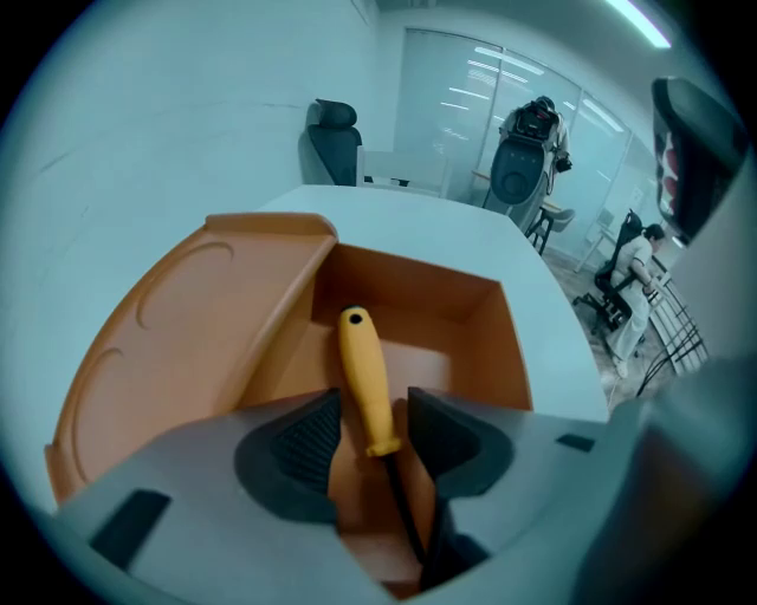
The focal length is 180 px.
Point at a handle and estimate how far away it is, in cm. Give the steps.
Location: (363, 366)
Endpoints: (349, 385), (386, 376)
Span in the image = sqrt((386 - 349)^2 + (385 - 376)^2) = 38 px
Real span: about 2.1 cm
Depth = focal length * real span / span in the image = 180 * 2.1 / 38 = 9.9 cm
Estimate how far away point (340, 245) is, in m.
0.12
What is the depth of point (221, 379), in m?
0.06
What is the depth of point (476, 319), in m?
0.13
